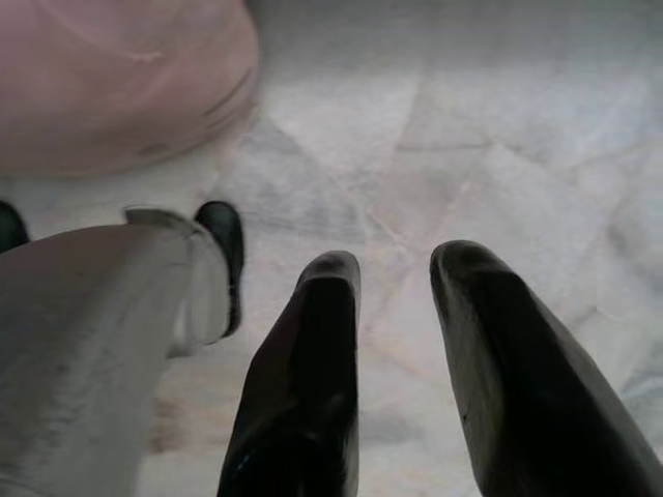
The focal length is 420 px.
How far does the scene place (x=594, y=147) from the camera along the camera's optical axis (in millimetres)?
666

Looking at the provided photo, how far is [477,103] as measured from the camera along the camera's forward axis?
62.3 centimetres

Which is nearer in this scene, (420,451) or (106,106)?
(106,106)

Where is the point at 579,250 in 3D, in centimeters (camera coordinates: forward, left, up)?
(70.8, -42.1, -1.0)

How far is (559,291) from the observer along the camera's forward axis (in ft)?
2.367

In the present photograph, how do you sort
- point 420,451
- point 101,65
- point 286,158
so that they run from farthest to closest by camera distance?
point 420,451
point 286,158
point 101,65

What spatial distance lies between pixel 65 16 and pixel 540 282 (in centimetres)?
71.7

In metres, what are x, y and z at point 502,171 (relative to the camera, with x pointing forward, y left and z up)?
(0.653, -0.268, 0.114)

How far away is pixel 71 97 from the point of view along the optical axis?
33.7 centimetres

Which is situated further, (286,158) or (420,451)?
(420,451)

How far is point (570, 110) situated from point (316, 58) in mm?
399

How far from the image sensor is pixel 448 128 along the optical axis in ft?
2.048

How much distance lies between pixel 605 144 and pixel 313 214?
48.1 centimetres

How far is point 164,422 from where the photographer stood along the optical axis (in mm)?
653

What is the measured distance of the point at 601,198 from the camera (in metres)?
0.690

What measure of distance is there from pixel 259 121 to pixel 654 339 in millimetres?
821

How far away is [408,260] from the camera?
0.660 meters

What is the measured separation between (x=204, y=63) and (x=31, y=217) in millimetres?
361

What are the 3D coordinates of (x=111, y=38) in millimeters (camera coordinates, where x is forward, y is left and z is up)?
(302, 159, 149)

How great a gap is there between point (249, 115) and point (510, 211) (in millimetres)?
429

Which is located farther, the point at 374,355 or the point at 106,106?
the point at 374,355

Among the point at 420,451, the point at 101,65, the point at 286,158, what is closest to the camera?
the point at 101,65

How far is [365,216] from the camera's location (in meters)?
0.635
